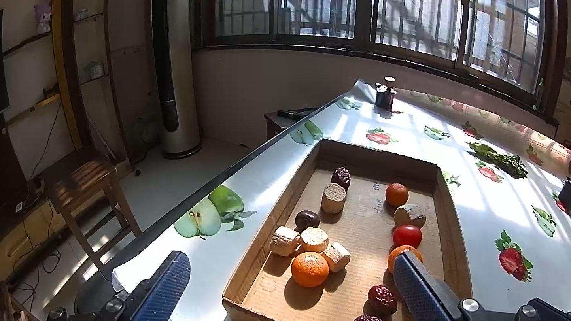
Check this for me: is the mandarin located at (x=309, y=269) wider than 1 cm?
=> yes
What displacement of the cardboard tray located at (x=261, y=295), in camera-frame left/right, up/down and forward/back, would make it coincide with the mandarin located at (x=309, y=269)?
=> 4.1 cm right / 2.7 cm up / 0.3 cm back
